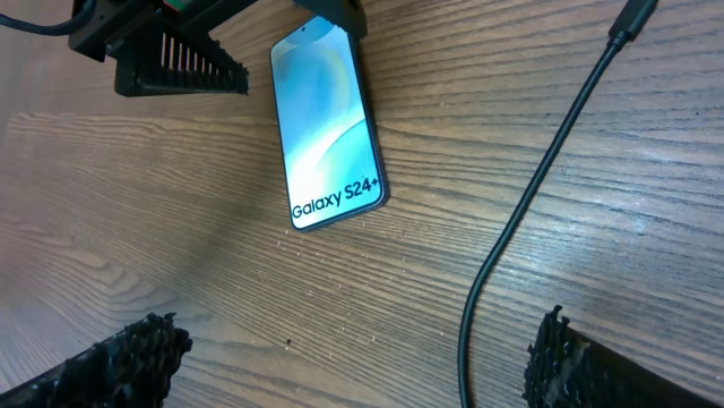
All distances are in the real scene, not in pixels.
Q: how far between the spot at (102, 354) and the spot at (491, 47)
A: I'd say 0.225 metres.
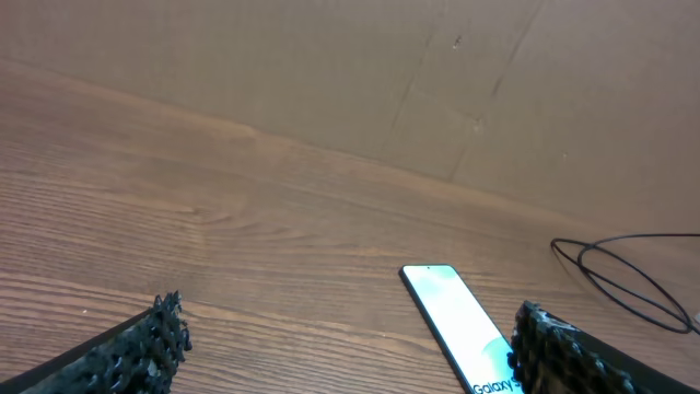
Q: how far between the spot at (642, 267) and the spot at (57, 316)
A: I'd say 0.829 metres.
